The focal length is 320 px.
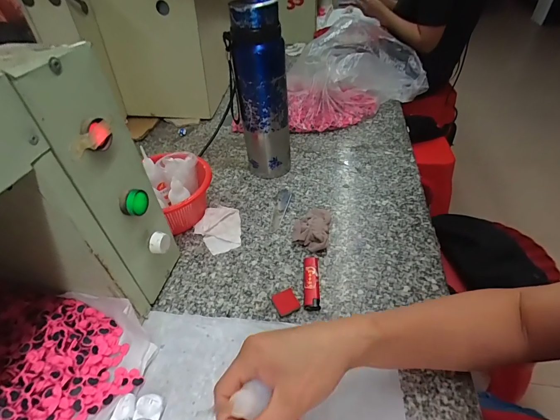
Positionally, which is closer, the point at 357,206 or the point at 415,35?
the point at 357,206

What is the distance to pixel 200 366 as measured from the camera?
13.55 inches

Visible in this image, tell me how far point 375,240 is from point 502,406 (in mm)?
292

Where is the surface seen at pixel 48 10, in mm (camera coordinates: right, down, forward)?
(-414, -355, 566)

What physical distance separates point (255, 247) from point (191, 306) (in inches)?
4.75

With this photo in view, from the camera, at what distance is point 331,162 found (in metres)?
0.617

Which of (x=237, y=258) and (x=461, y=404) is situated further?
(x=237, y=258)

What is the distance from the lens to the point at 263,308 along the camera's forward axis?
15.38 inches

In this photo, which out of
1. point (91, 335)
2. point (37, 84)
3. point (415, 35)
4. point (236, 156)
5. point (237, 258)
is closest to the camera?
point (37, 84)

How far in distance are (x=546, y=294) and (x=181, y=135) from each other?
692 millimetres

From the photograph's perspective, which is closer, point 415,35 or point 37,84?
point 37,84

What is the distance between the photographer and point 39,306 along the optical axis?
354 millimetres

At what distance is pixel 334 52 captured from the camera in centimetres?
77.6

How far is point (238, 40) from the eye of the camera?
1.461 ft

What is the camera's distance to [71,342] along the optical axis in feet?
1.088

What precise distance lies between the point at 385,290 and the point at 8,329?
1.413 ft

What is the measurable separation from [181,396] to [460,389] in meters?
0.280

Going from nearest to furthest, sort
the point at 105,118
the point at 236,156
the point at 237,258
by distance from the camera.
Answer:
1. the point at 105,118
2. the point at 237,258
3. the point at 236,156

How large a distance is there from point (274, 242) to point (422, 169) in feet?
2.520

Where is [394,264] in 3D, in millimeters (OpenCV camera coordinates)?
(155, 74, 429)

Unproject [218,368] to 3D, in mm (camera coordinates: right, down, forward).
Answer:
(-66, 171, 341)

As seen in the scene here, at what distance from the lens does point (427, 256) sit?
1.429 feet

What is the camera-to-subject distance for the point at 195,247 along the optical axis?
473mm
